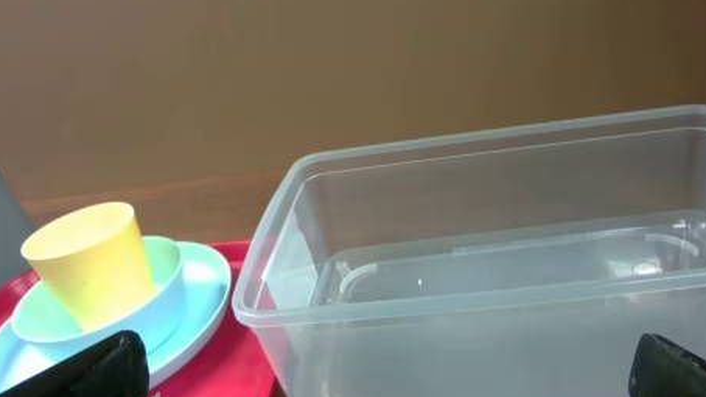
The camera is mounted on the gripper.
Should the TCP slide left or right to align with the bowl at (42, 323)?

Left.

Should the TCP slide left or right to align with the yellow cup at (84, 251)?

Left.

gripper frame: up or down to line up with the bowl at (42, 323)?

Shift down.

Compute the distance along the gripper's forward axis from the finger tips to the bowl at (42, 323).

20.3 centimetres from the fingertips.

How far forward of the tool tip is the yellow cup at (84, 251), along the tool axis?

I'd say 20.9 centimetres.

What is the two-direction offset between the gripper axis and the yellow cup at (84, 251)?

Go 20.4 centimetres left and 11.6 centimetres down.

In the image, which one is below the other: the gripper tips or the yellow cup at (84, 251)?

The gripper tips appear below the yellow cup at (84, 251) in the image.

